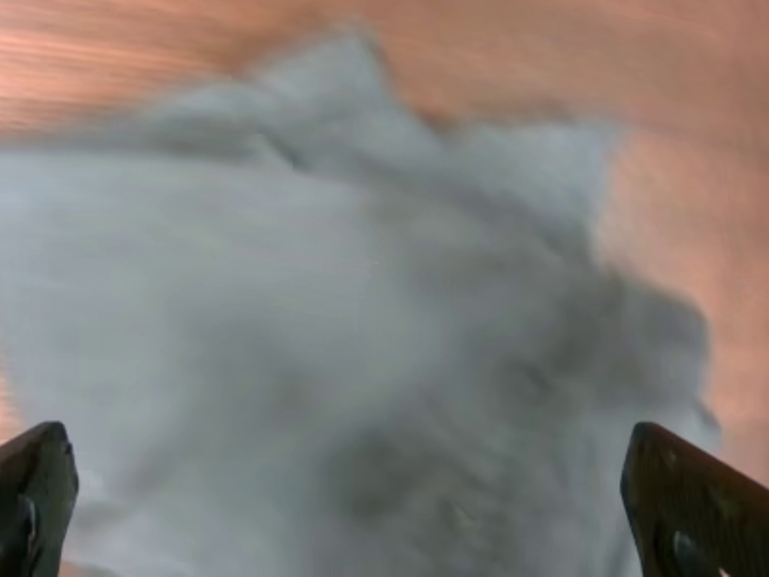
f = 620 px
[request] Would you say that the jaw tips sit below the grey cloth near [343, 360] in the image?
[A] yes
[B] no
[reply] A
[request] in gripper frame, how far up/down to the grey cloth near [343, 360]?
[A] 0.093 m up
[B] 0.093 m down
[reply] B
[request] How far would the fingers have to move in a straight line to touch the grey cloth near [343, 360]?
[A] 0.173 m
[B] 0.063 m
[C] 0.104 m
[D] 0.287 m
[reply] A
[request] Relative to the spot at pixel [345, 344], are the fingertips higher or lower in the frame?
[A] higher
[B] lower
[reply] B
